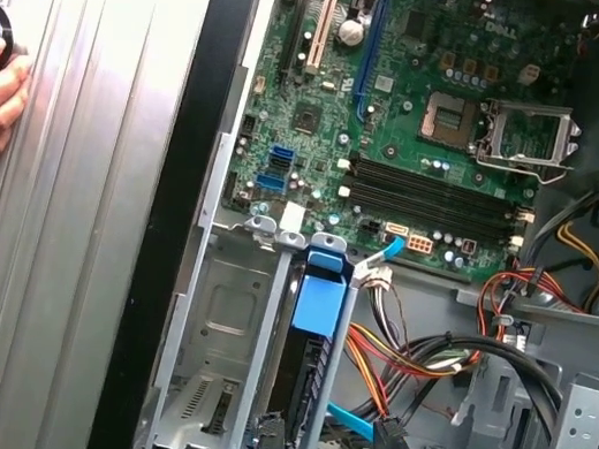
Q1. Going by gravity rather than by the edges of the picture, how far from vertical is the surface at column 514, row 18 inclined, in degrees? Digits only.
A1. 87

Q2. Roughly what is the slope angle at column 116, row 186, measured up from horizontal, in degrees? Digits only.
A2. 0

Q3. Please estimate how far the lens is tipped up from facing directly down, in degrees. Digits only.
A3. 5

